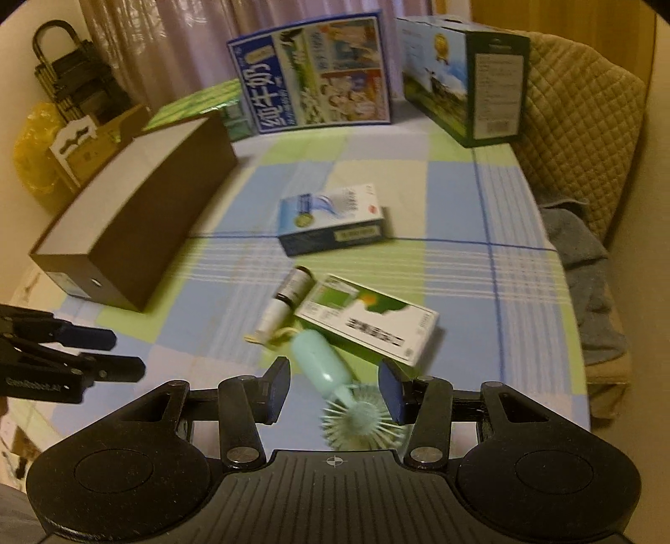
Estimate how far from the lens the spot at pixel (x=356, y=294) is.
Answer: 286 mm
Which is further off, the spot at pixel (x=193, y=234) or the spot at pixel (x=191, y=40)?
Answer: the spot at pixel (x=191, y=40)
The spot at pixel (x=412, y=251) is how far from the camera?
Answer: 345 mm
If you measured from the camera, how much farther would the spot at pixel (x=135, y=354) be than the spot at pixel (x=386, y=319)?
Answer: 60 mm
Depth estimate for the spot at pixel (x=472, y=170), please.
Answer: 414 mm
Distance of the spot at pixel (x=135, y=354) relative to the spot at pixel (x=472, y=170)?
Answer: 529 mm
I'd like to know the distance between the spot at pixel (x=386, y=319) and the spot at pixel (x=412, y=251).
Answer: 114 mm
